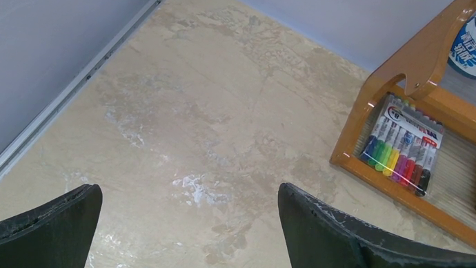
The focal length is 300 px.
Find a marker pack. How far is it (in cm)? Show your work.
Location: (403, 142)
Edge pixels: (372, 129), (435, 159)
Span in pixels = √((435 - 372)² + (159 - 129)²) = 70 px
Real span ≈ 10.2 cm
Depth = focal length · real span / span in pixels = 300 · 10.2 / 70 = 43.7 cm
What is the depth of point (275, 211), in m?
0.40
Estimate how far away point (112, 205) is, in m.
0.38
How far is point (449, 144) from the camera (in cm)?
47.8
